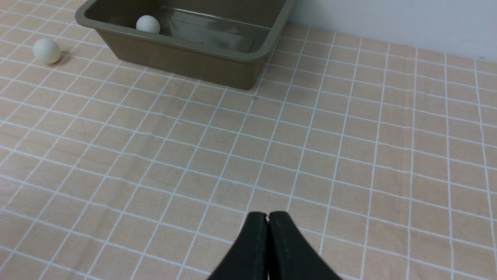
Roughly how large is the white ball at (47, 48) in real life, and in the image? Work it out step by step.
Real span ≈ 3.8 cm
Edge pixels: (41, 61), (52, 40)
Span in the image = √((52 − 41)² + (61 − 40)²) = 24 px
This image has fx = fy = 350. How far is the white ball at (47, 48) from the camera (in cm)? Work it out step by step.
Distance = focal length × real span ÷ span in the image = 350 × 3.8 ÷ 24 = 55.4 cm
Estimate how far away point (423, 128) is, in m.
0.518
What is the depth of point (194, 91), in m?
0.562
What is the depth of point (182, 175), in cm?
46.7
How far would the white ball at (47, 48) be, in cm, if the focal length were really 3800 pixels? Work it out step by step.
Distance = focal length × real span ÷ span in the image = 3800 × 3.8 ÷ 24 = 601.7 cm
